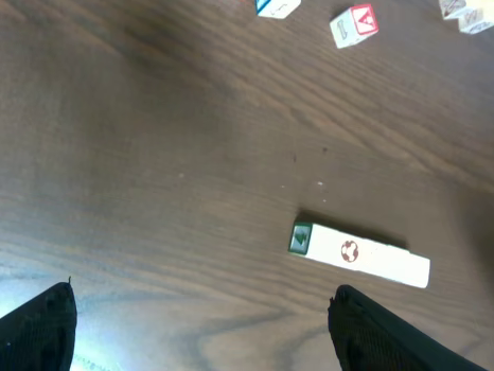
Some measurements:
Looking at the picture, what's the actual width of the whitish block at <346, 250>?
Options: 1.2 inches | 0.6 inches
1.2 inches
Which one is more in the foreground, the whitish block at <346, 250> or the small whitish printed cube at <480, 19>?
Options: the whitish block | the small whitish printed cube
the whitish block
